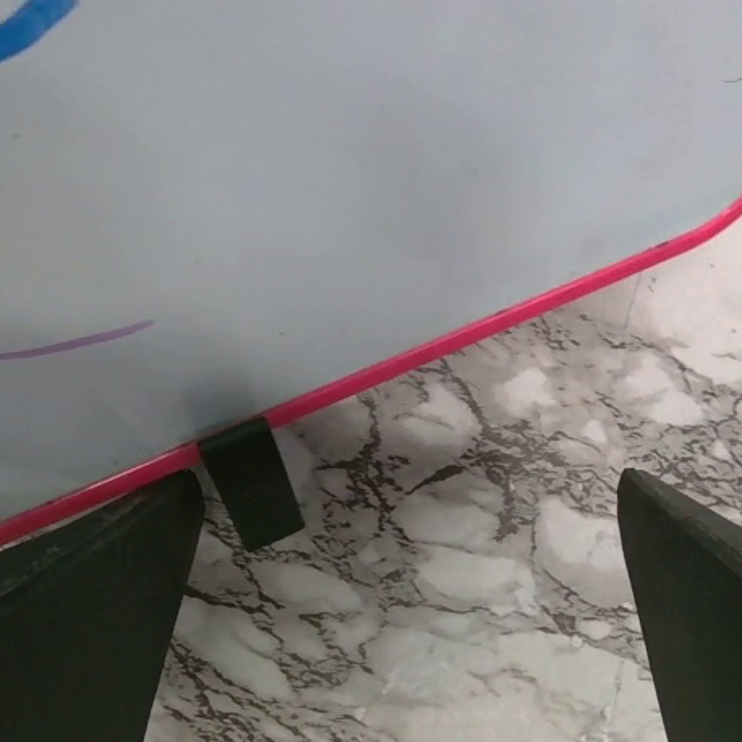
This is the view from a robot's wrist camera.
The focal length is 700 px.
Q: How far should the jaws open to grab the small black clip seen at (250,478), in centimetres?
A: About 1.3 cm.
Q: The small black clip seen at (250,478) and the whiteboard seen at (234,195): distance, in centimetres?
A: Straight line: 5.7 cm.
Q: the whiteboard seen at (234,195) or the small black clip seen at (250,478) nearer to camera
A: The whiteboard is nearer.
